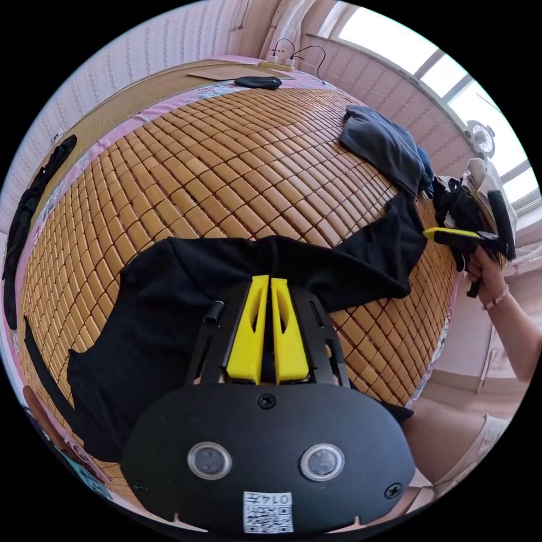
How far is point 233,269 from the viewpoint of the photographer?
0.201 meters

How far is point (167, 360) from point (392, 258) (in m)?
0.410

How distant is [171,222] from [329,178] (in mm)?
298

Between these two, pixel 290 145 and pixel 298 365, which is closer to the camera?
pixel 298 365

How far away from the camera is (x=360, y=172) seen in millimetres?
301

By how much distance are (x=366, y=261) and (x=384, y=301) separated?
83mm

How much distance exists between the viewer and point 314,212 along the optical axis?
0.247 m

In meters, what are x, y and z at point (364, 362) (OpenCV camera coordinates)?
(0.154, 0.145, 0.220)

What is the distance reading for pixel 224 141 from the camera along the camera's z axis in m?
0.241

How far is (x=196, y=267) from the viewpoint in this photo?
7.35 inches

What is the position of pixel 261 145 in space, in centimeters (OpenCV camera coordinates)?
(-2.4, -26.4, 25.5)

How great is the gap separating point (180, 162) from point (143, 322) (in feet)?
0.897

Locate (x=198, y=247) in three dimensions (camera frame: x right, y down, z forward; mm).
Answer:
(-100, -39, 195)

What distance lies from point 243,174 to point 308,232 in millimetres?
149

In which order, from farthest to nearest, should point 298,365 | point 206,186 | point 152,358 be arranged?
1. point 206,186
2. point 152,358
3. point 298,365

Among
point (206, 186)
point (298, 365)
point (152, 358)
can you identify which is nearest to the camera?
point (298, 365)

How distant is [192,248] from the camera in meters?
0.193

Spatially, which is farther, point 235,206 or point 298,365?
point 235,206

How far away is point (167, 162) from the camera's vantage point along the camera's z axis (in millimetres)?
211

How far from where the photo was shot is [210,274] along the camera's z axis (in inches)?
7.52

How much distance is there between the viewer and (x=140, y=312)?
0.541 feet

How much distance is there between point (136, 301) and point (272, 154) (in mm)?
341

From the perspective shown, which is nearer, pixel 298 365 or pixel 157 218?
pixel 298 365
